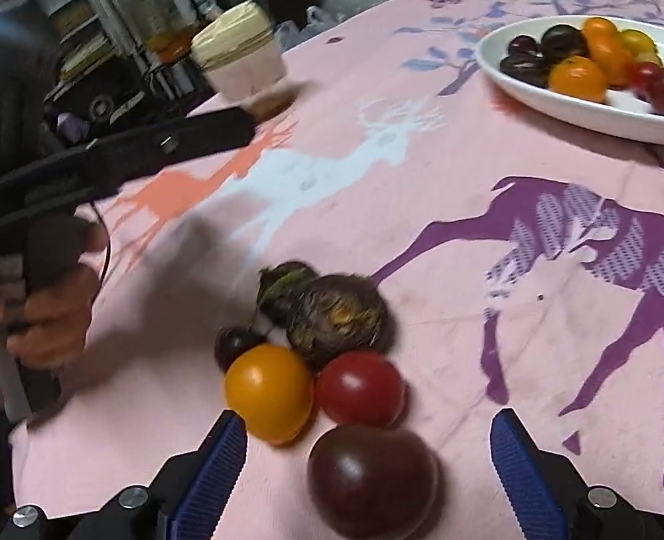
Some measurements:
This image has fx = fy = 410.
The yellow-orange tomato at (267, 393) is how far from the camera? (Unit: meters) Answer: 0.142 m
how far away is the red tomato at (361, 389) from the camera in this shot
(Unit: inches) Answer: 5.4 in
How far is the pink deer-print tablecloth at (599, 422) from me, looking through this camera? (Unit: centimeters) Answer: 11.5 cm
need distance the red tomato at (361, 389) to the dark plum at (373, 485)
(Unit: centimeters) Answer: 4.0 cm
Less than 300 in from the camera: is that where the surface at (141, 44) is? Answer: yes
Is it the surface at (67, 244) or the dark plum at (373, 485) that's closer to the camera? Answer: the dark plum at (373, 485)
